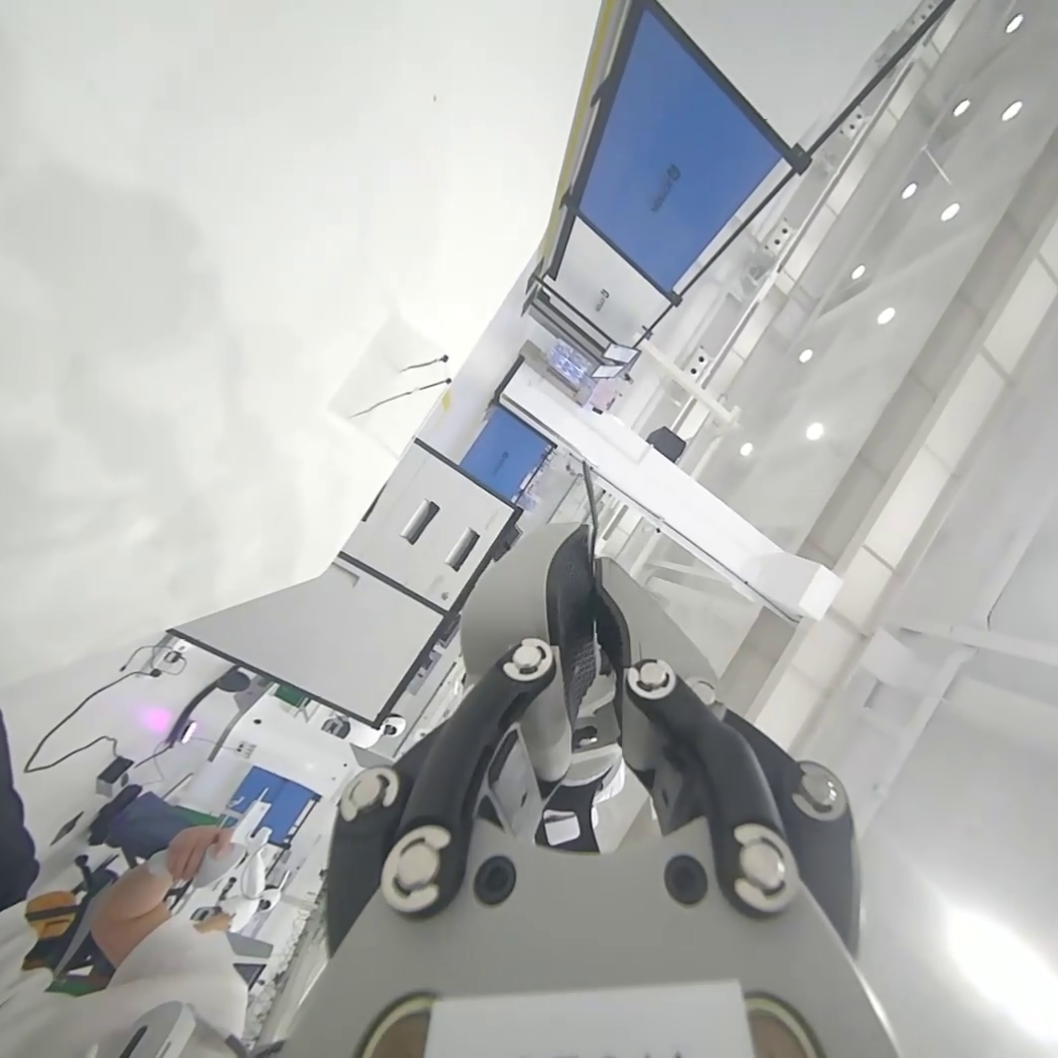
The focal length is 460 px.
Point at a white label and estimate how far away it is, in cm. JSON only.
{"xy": [675, 1019], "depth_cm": 4.7}
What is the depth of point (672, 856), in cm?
6.3
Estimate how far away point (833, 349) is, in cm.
414.4
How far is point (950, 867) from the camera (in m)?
2.247
